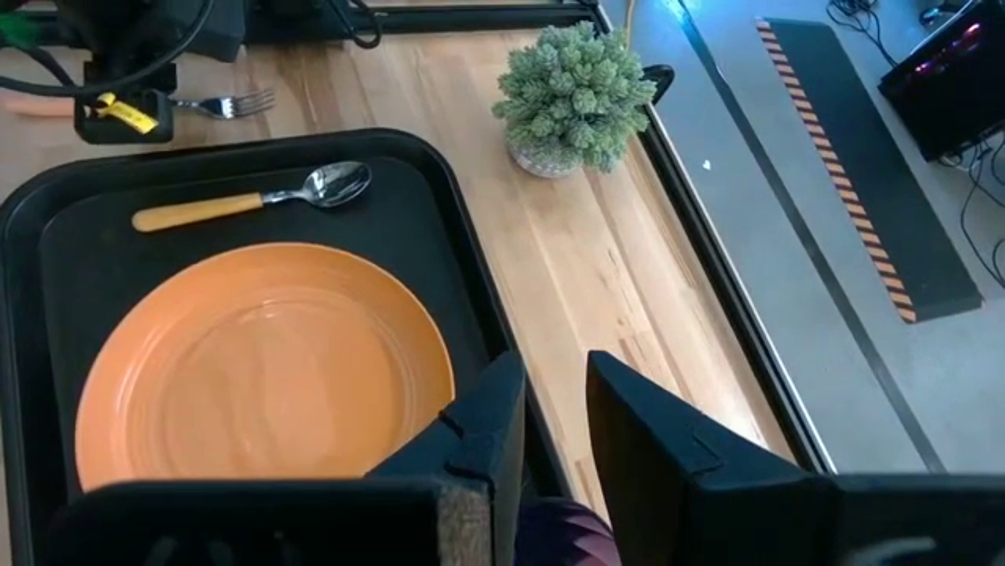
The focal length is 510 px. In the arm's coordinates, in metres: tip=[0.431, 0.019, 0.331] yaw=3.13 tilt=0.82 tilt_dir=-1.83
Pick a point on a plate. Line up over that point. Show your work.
Plate: at (270, 376)
Spot straight below the gripper: (419, 476)
Offset right in the image ≈ -0.122 m
Offset up in the image ≈ 0.070 m
Image right, in the arm's axes = (cos(yaw), sin(yaw)) = (cos(3.13), sin(3.13)) = (-1.000, 0.012)
Image up, in the arm's axes = (-sin(yaw), cos(yaw)) = (-0.012, -1.000)
Move = offset right × image right + offset up × image up = -0.122 × (-1.000, 0.012) + 0.070 × (-0.012, -1.000) = (0.121, -0.071) m
New position = tip + move = (0.431, 0.019) + (0.121, -0.071) = (0.552, -0.052) m
Distance to move = √(0.121² + (-0.071)²) = 0.140 m
Already lined up (within 0.02 m)? 0.140 ≥ 0.02, so no
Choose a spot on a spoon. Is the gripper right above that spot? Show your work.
Spoon: at (336, 183)
Spot straight below the gripper: (419, 476)
Offset right in the image ≈ -0.097 m
Offset up in the image ≈ 0.253 m
Image right, in the arm's axes = (cos(yaw), sin(yaw)) = (cos(3.13), sin(3.13)) = (-1.000, 0.012)
Image up, in the arm's axes = (-sin(yaw), cos(yaw)) = (-0.012, -1.000)
Move = offset right × image right + offset up × image up = -0.097 × (-1.000, 0.012) + 0.253 × (-0.012, -1.000) = (0.094, -0.254) m
New position = tip + move = (0.431, 0.019) + (0.094, -0.254) = (0.525, -0.235) m
Distance to move = √(0.094² + (-0.254)²) = 0.271 m
Lined up (within 0.02 m)? 0.271 ≥ 0.02, so no
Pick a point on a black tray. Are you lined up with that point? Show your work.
Black tray: at (85, 266)
Spot straight below the gripper: (419, 476)
Offset right in the image ≈ -0.270 m
Offset up in the image ≈ 0.146 m
Image right, in the arm's axes = (cos(yaw), sin(yaw)) = (cos(3.13), sin(3.13)) = (-1.000, 0.012)
Image up, in the arm's axes = (-sin(yaw), cos(yaw)) = (-0.012, -1.000)
Move = offset right × image right + offset up × image up = -0.270 × (-1.000, 0.012) + 0.146 × (-0.012, -1.000) = (0.268, -0.149) m
New position = tip + move = (0.431, 0.019) + (0.268, -0.149) = (0.699, -0.130) m
Distance to move = √(0.268² + (-0.149)²) = 0.307 m
Lined up (within 0.02 m)? 0.307 ≥ 0.02, so no
